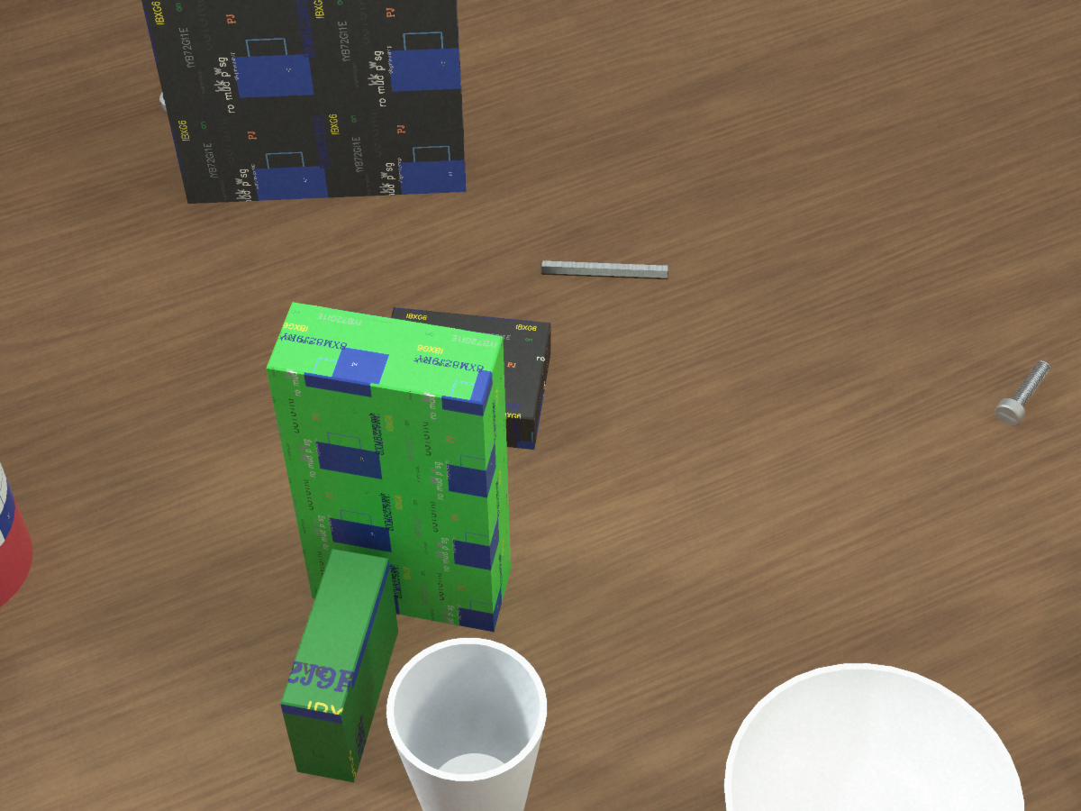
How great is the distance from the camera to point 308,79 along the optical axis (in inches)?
40.16

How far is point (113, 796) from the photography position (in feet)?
2.806

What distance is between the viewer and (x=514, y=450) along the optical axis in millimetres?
979

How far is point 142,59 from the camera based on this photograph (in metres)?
1.174

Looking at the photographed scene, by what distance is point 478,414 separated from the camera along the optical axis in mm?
766

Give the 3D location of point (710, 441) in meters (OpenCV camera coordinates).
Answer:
(0.093, 0.019, 0.982)

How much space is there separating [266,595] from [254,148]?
28.5 cm

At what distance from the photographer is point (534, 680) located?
79.0cm

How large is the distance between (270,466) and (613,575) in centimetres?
19.6

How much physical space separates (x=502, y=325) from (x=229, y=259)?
7.18 inches

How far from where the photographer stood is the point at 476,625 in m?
0.907

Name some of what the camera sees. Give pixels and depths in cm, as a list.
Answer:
- box (398, 455): 80.3 cm
- bolt (1014, 405): 97.7 cm

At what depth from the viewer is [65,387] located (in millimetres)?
1007

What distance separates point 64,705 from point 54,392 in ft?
0.654

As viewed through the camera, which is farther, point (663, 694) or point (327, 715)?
point (663, 694)

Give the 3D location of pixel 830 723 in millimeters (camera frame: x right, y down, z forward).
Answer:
(139, 152, 861)

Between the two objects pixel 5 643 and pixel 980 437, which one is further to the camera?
pixel 980 437

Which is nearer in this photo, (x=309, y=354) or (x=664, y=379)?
(x=309, y=354)
